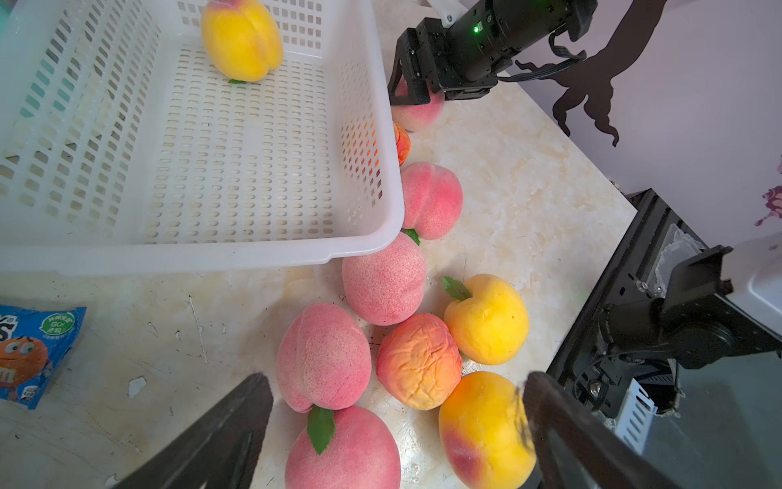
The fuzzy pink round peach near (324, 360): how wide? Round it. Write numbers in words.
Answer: seven centimetres
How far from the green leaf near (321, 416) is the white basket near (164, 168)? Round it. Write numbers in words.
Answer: twenty-seven centimetres
